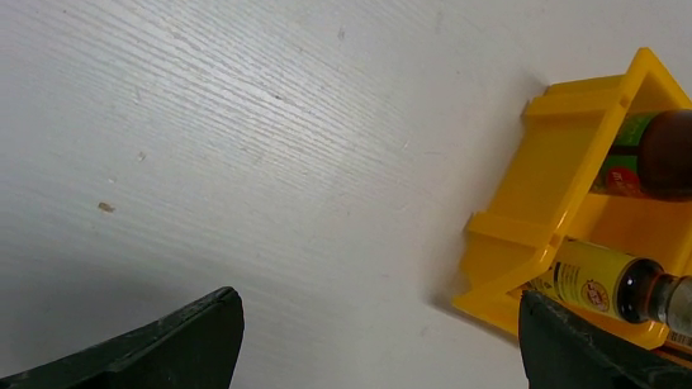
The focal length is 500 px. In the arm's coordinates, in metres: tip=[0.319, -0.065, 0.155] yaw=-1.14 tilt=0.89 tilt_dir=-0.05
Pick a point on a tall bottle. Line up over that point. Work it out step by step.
Tall bottle: pixel (672, 153)
Where the gripper would land: (259, 245)
Error right in the image ≈ 0.190 m
Error up in the image ≈ 0.050 m
Image right, in the arm's axes = (cos(yaw), sin(yaw)) = (cos(-1.14), sin(-1.14)) = (0.418, -0.909)
Image up, in the arm's axes = (-sin(yaw), cos(yaw)) = (0.909, 0.418)
Move = error right · image right + error up · image up = 0.190 · (0.418, -0.909) + 0.050 · (0.909, 0.418) = (0.125, -0.152) m
New position = tip + move = (0.319, -0.065) + (0.125, -0.152) = (0.444, -0.217) m
Length of the move = √(0.125² + (-0.152)²) = 0.197 m
Lined up before the move (within 0.02 m)? 0.197 ≥ 0.02, so no
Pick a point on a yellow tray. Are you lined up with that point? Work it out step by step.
Yellow tray: pixel (541, 204)
Where the gripper would land: (259, 245)
Error right in the image ≈ 0.147 m
Error up in the image ≈ 0.021 m
Image right, in the arm's axes = (cos(yaw), sin(yaw)) = (cos(-1.14), sin(-1.14)) = (0.418, -0.909)
Image up, in the arm's axes = (-sin(yaw), cos(yaw)) = (0.909, 0.418)
Move = error right · image right + error up · image up = 0.147 · (0.418, -0.909) + 0.021 · (0.909, 0.418) = (0.081, -0.125) m
New position = tip + move = (0.319, -0.065) + (0.081, -0.125) = (0.400, -0.190) m
Length of the move = √(0.081² + (-0.125)²) = 0.149 m
Lined up (within 0.02 m)? 0.149 ≥ 0.02, so no
